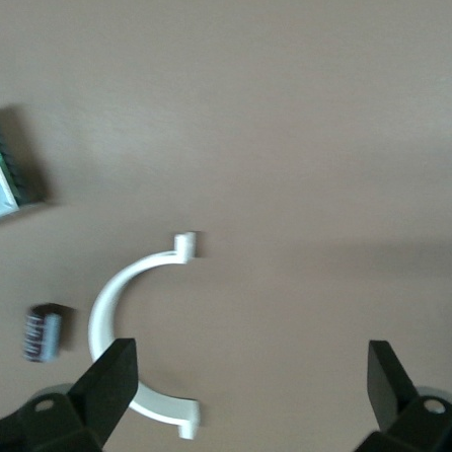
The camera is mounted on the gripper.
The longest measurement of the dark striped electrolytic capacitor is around 5.2 cm.
